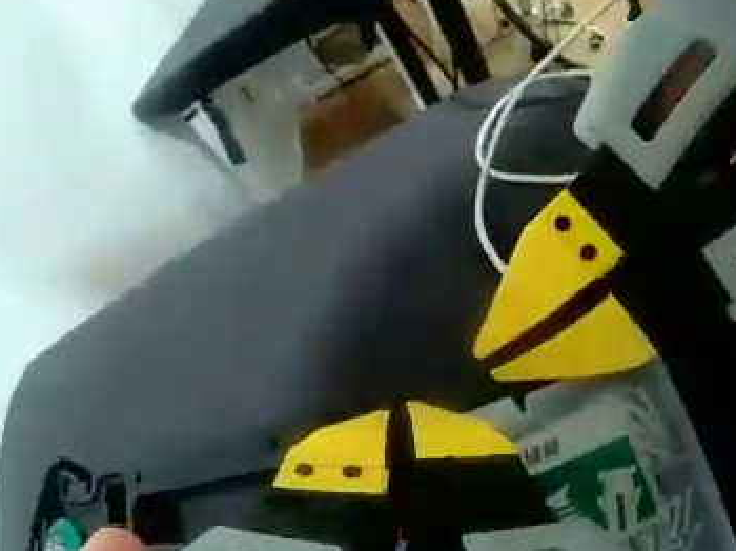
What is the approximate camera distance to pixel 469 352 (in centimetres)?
15.7

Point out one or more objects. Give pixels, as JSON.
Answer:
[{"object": "clear plastic case", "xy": [627, 480]}]

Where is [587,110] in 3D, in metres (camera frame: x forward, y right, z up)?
(0.084, 0.048, 0.036)

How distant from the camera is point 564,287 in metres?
0.097

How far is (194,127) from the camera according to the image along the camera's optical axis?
1020 mm

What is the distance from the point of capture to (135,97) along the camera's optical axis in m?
0.902

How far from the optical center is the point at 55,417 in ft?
0.998

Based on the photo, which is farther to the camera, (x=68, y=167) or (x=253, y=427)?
(x=68, y=167)

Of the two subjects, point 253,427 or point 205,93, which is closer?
point 253,427

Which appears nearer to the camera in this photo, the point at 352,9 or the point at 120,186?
the point at 352,9

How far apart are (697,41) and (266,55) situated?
88.6 centimetres

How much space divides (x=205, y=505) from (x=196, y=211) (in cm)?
93.1

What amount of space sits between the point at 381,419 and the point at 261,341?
13.0 centimetres

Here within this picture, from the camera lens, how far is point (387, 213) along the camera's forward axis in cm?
23.3

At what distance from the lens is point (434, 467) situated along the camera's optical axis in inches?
3.19

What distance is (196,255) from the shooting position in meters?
0.322

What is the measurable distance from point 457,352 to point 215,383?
130mm

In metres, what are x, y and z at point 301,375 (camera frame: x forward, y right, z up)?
(0.191, -0.029, -0.044)
